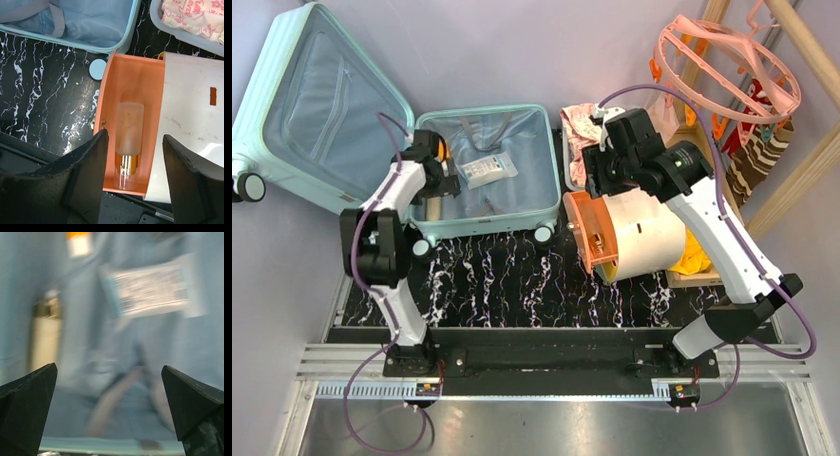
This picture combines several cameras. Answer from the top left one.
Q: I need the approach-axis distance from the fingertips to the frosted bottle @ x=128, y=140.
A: 1.8 in.
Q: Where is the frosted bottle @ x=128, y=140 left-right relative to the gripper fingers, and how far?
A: That's 0.3 in left.
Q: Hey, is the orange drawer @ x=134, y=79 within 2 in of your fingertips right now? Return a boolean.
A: False
